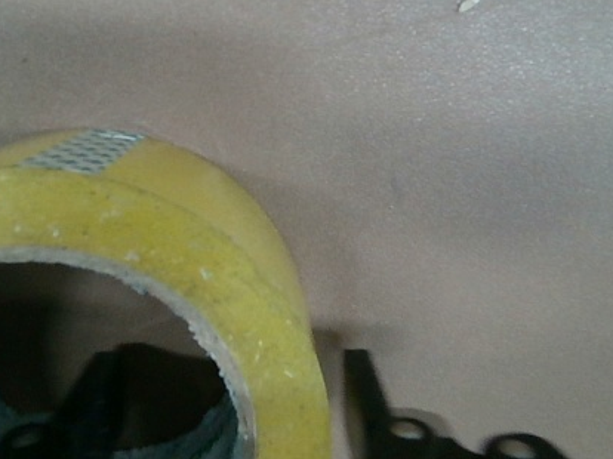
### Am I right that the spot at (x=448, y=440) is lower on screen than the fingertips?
Yes

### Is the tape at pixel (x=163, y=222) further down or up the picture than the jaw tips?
Up

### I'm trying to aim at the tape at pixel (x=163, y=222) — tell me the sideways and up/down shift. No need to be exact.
Left: 0 inches, then up: 2 inches

